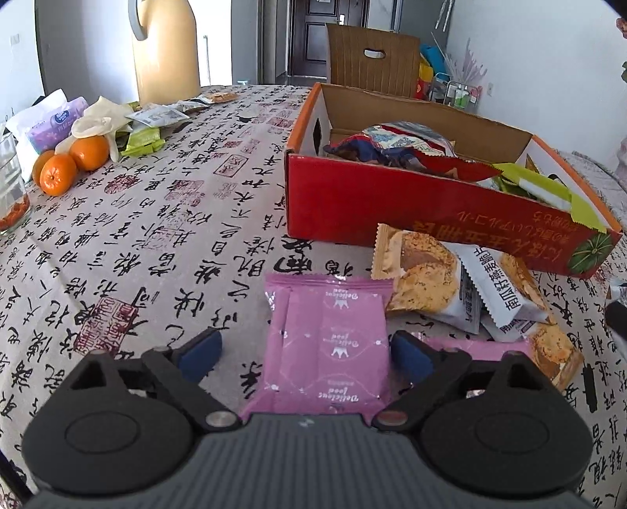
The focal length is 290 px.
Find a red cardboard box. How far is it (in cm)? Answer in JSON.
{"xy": [392, 204], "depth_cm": 18.1}
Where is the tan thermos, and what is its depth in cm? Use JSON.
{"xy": [164, 51], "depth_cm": 40.2}
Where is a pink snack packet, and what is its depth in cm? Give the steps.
Location: (325, 345)
Endpoints: (267, 346), (389, 349)
Apparent span = √((389 - 267)² + (349 - 346)²) = 122 px
Real span ≈ 5.9 cm
Distance = focal length · real span / apparent span = 290 · 5.9 / 122 = 14.0 cm
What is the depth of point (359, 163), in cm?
16.3
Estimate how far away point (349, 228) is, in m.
0.203
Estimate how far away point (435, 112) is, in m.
0.324
